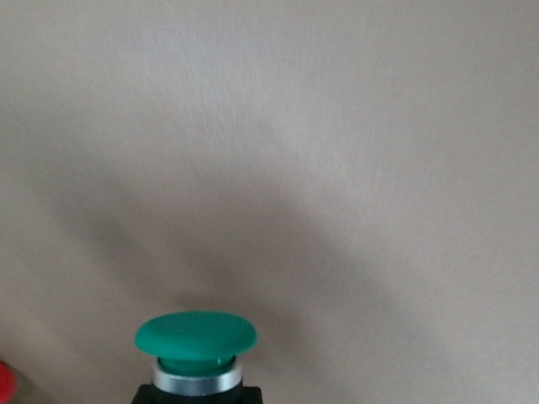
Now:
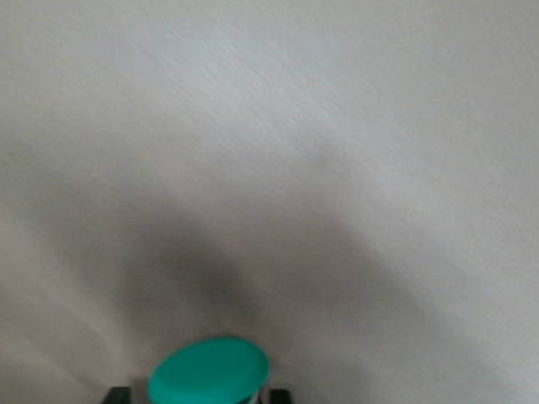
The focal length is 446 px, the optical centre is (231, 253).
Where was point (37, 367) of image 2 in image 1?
out of view
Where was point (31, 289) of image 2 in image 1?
out of view
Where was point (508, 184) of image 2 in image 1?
[424, 342]
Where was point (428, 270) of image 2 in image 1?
[369, 398]
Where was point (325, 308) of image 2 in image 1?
out of view
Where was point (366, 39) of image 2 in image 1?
[327, 246]
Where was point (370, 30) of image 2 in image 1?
[331, 241]
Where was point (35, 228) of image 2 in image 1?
[84, 367]
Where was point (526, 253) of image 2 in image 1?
[436, 387]
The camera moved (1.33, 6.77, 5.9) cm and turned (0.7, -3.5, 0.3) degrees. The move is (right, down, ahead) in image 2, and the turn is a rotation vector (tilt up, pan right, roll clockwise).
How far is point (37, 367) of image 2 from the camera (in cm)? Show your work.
In image 1: out of view, so can't triangulate
Depth ≈ 17.1 cm
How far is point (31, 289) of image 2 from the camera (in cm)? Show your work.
In image 1: out of view, so can't triangulate
Depth ≈ 16.5 cm
